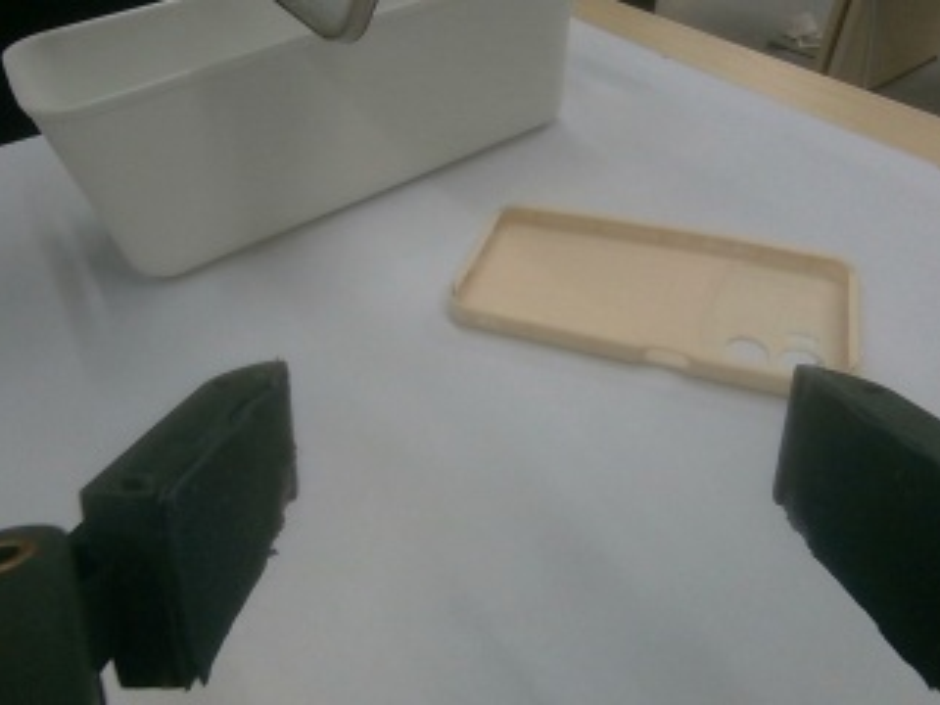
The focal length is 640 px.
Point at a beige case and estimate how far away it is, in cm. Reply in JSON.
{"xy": [727, 309], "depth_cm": 27.8}
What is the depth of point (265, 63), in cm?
27.4
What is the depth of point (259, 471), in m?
0.083
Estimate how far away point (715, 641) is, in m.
0.188
